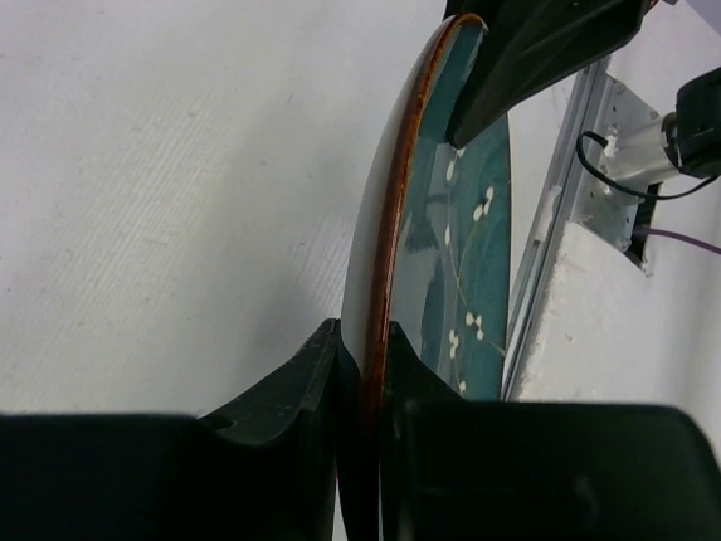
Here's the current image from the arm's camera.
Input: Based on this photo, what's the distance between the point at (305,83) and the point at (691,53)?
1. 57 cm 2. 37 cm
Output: 1
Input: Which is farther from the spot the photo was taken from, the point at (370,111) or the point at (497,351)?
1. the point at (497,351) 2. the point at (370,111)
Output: 2
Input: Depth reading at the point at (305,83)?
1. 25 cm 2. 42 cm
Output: 2
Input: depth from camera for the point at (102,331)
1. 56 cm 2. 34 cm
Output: 2
